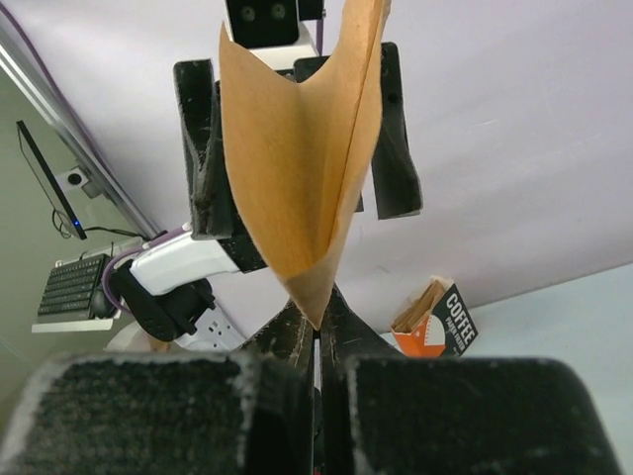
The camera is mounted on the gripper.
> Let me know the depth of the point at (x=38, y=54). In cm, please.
Estimated at 67.5 centimetres.
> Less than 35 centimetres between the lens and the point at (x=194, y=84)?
Yep.
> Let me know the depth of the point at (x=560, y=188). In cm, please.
Somewhere near 68.8 centimetres.
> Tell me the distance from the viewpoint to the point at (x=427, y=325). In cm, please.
Roughly 64.2 centimetres from the viewpoint.
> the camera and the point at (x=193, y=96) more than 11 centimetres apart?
Yep.
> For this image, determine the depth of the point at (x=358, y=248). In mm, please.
Looks like 812 millimetres.
